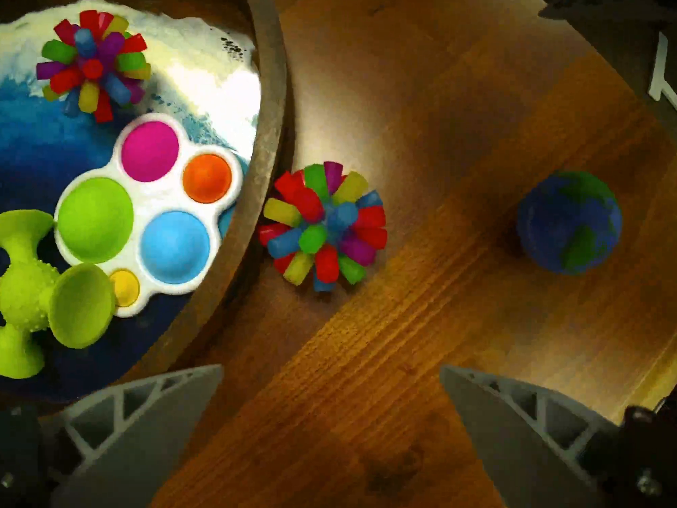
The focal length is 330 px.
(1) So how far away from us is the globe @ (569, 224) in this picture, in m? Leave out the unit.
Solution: 0.174
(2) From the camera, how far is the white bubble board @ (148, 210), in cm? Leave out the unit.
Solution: 21.1
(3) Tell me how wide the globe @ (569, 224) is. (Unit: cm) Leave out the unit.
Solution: 6.2
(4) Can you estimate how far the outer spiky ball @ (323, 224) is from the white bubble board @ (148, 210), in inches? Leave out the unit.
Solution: 4.9
